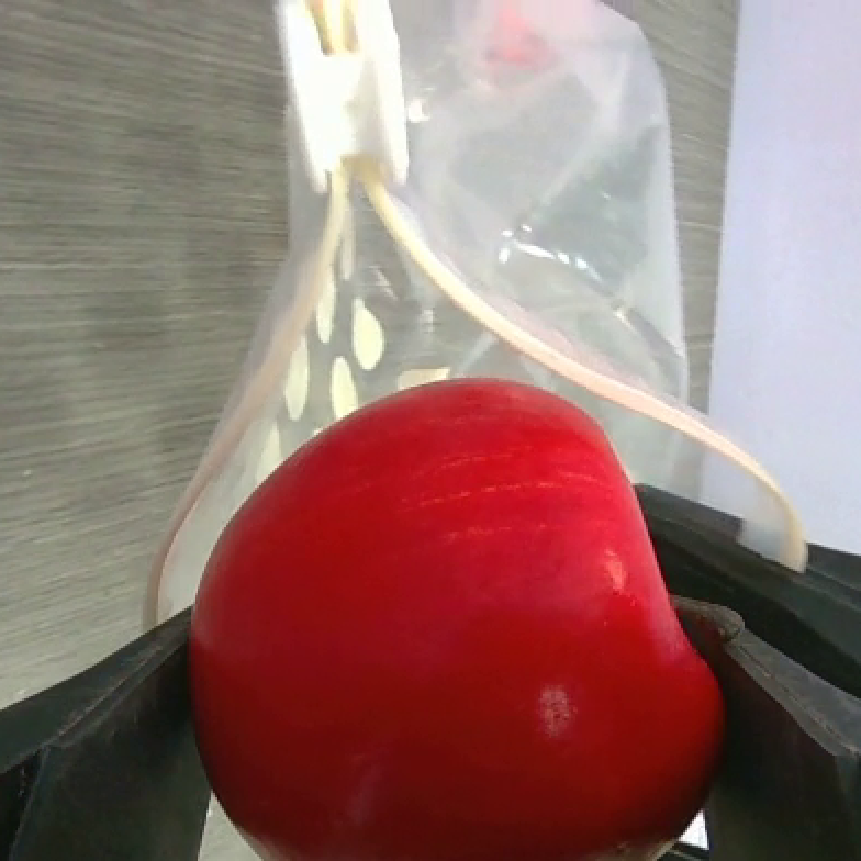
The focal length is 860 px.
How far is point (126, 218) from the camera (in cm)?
26.9
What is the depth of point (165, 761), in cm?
12.0
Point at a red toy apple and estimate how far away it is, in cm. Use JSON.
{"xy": [460, 708], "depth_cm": 9.6}
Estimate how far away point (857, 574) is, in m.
0.16
